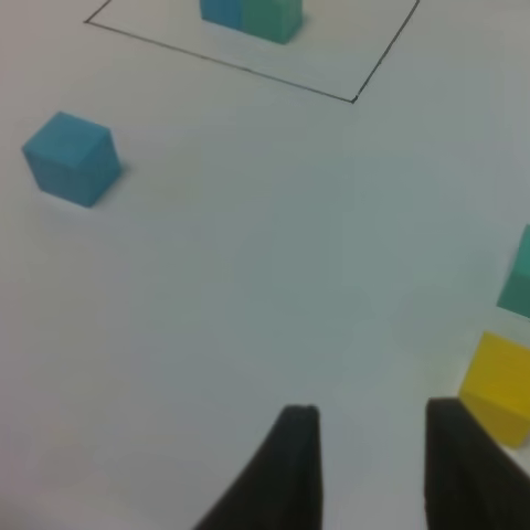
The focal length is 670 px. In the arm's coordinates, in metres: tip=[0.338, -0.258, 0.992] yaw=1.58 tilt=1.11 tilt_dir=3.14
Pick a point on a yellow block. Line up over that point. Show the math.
Yellow block: pixel (507, 387)
Going straight down, the gripper lands: below the picture
Offset right in the picture ≈ 0.098 m
Offset up in the picture ≈ 0.128 m
Picture right, in the arm's axes = (cos(yaw), sin(yaw)) = (cos(1.58), sin(1.58)) = (-0.009, 1.000)
Picture up, in the arm's axes = (-sin(yaw), cos(yaw)) = (-1.000, -0.009)
Move = offset right · picture right + offset up · picture up = 0.098 · (-0.009, 1.000) + 0.128 · (-1.000, -0.009) = (-0.129, 0.097) m
Goal = tip + move = (0.338, -0.258) + (-0.129, 0.097) = (0.209, -0.161) m
Length of the move = √((-0.129)² + 0.097²) = 0.161 m
Lined up before the move (within 0.02 m)? 0.161 ≥ 0.02, so no
